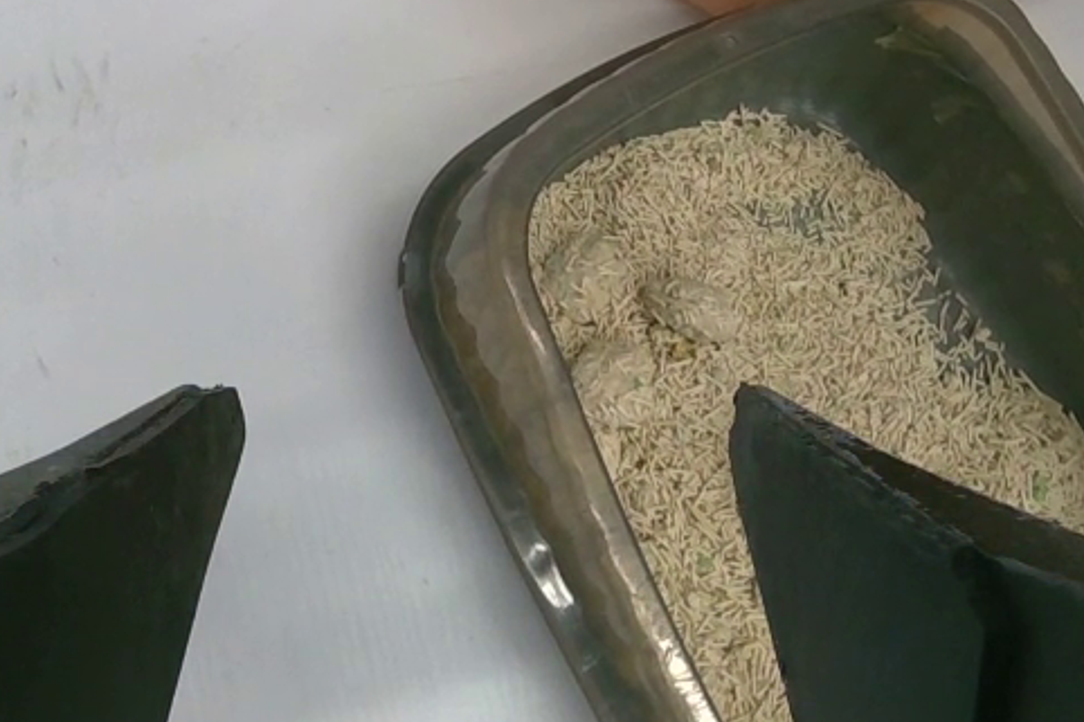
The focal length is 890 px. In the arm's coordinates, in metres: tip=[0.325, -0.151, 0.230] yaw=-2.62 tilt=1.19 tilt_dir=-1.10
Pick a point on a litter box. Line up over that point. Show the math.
Litter box: at (911, 57)
Spot straight below the gripper: (413, 503)
Gap right in the image ≈ 0.195 m
Gap up in the image ≈ 0.177 m
Image right, in the arm's axes = (cos(yaw), sin(yaw)) = (cos(-2.62), sin(-2.62)) = (-0.867, -0.498)
Image up, in the arm's axes = (-sin(yaw), cos(yaw)) = (0.498, -0.867)
Move = gap right · image right + gap up · image up = 0.195 · (-0.867, -0.498) + 0.177 · (0.498, -0.867) = (-0.081, -0.251) m
Target = tip + move = (0.325, -0.151) + (-0.081, -0.251) = (0.244, -0.402) m
Distance to move = √((-0.081)² + (-0.251)²) = 0.264 m
Already lined up (within 0.02 m)? 0.264 ≥ 0.02, so no
